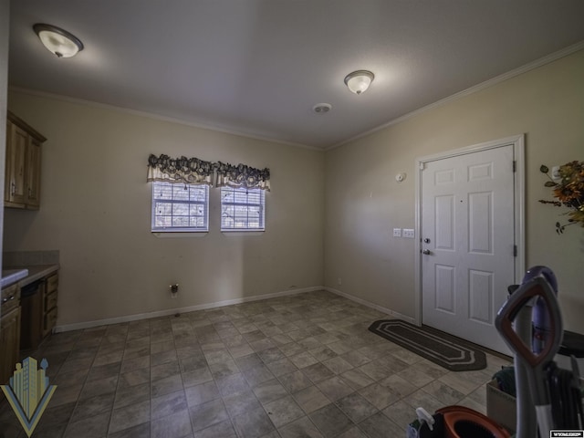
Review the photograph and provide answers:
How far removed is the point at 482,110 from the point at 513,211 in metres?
1.13

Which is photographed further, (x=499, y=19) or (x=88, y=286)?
(x=88, y=286)

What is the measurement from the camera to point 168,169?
11.4ft

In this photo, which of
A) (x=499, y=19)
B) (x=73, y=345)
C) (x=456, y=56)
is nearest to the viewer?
(x=499, y=19)

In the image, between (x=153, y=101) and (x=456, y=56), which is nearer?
(x=456, y=56)

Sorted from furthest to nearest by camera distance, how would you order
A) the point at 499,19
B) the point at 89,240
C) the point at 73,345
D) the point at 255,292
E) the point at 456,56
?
the point at 255,292 → the point at 89,240 → the point at 73,345 → the point at 456,56 → the point at 499,19

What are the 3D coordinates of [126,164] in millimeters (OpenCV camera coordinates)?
(-2253, -739, 3299)

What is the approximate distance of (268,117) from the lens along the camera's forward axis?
3.50 metres

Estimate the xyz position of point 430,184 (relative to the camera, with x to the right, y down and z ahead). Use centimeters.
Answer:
(178, -44, 312)

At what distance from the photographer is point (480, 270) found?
105 inches

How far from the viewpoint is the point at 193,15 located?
5.95 feet

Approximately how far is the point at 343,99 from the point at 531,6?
165cm

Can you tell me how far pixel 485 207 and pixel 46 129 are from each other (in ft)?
16.9

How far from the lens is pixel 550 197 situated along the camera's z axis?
2.19m

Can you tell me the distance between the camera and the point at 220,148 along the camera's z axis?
12.9 feet

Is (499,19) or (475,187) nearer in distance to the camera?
(499,19)

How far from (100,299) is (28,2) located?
3004mm

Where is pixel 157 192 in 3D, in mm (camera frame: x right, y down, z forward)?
(-1952, -377, 3518)

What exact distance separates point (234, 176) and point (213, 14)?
2.33 meters

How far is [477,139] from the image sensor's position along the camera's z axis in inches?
106

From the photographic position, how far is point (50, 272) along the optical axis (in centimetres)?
271

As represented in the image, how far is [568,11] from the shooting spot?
1.72m

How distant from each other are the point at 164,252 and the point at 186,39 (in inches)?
105
